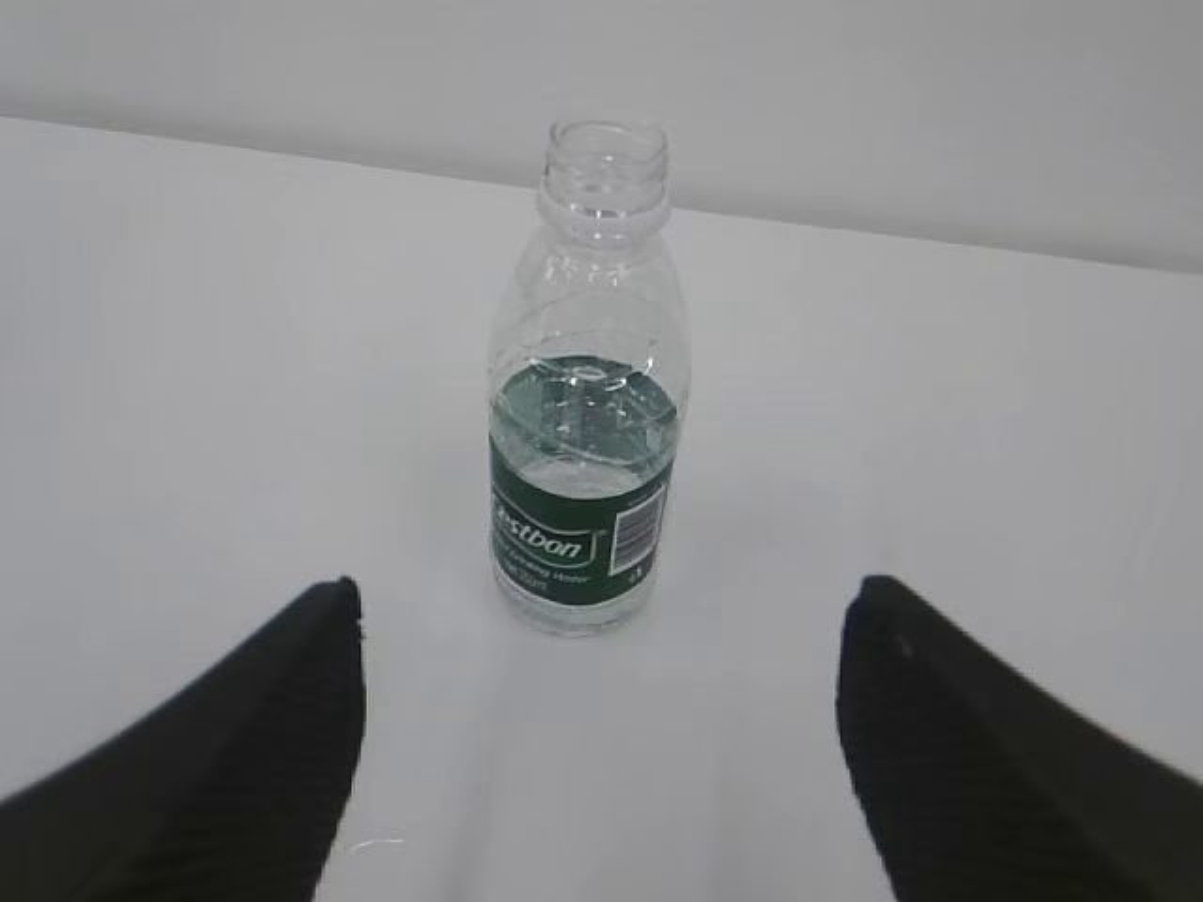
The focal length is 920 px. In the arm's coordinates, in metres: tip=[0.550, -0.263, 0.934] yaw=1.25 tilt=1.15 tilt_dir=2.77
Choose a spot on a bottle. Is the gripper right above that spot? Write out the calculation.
Bottle: at (581, 525)
Spot straight below the gripper: below the image
Offset right in the image ≈ 0.010 m
Offset up in the image ≈ 0.093 m
Image right, in the arm's axes = (cos(yaw), sin(yaw)) = (cos(1.25), sin(1.25)) = (0.315, 0.949)
Image up, in the arm's axes = (-sin(yaw), cos(yaw)) = (-0.949, 0.315)
Move = offset right · image right + offset up · image up = 0.010 · (0.315, 0.949) + 0.093 · (-0.949, 0.315) = (-0.085, 0.039) m
Target = tip + move = (0.550, -0.263) + (-0.085, 0.039) = (0.465, -0.224) m
Length of the move = √((-0.085)² + 0.039²) = 0.094 m
Lined up (within 0.02 m)? 0.094 ≥ 0.02, so no
